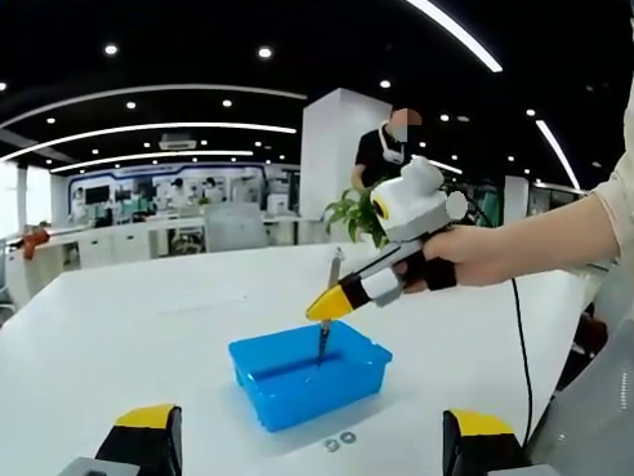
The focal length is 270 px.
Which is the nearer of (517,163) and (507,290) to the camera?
(507,290)

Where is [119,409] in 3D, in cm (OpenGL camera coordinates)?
(-23.8, -19.1, -21.0)

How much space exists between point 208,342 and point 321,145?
3.354m

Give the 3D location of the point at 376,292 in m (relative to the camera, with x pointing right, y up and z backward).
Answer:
(0.055, -0.049, -0.241)

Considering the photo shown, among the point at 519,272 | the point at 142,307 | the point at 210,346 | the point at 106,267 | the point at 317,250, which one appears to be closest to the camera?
the point at 519,272

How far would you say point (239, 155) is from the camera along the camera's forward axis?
5013mm

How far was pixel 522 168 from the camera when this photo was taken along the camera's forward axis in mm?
4350

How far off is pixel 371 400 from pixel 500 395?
0.186m

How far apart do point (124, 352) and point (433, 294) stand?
712 mm

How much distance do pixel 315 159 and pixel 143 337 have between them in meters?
3.430

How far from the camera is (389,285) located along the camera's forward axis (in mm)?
238

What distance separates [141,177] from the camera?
4436mm

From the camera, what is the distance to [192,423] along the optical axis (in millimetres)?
219

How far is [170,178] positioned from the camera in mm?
4657

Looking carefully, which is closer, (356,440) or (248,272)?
(356,440)

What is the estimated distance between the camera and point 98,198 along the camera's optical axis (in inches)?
156.90

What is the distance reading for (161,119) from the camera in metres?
3.969

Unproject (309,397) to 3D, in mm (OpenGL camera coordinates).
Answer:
(-7, -157, -236)

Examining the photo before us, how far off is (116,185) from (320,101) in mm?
4082

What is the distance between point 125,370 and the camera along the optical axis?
285 millimetres

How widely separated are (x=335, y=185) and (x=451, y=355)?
292.6 cm

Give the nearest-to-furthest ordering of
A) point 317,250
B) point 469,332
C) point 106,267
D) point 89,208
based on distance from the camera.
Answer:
1. point 469,332
2. point 106,267
3. point 317,250
4. point 89,208

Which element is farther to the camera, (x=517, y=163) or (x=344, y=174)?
(x=517, y=163)
